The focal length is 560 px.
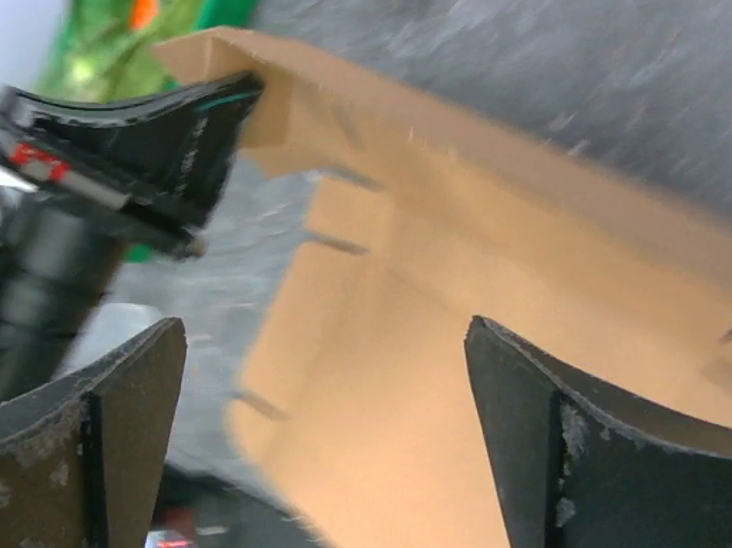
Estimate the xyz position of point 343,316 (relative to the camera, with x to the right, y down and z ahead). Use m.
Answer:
(-0.020, 0.038, 0.503)

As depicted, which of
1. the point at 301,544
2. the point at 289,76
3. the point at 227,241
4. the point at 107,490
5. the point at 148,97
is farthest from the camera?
the point at 227,241

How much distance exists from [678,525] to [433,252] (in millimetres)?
401

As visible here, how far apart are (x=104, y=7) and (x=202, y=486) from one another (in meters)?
0.535

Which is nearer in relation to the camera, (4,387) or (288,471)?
(4,387)

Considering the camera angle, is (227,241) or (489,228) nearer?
(489,228)

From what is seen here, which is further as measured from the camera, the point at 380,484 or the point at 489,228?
the point at 380,484

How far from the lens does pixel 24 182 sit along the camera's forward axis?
21.2cm

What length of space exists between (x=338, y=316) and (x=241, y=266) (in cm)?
12.9

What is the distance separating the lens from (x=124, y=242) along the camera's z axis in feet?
0.837

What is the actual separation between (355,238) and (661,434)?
1.412ft

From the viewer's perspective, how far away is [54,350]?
9.94 inches

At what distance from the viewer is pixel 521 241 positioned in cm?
41.9

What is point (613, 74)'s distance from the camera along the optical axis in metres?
0.396

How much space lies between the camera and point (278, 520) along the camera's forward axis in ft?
1.748

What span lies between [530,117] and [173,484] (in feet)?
1.665

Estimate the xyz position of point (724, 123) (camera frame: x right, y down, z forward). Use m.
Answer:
(0.227, -0.096, 0.363)

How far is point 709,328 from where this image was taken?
360mm

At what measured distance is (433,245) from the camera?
46.1cm

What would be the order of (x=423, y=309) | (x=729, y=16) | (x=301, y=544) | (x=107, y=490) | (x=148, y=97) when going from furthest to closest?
1. (x=301, y=544)
2. (x=423, y=309)
3. (x=729, y=16)
4. (x=148, y=97)
5. (x=107, y=490)

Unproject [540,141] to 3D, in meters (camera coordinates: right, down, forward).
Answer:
(0.129, -0.099, 0.420)

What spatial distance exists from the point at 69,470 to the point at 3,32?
30.87 inches

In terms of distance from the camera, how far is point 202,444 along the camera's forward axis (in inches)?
23.20
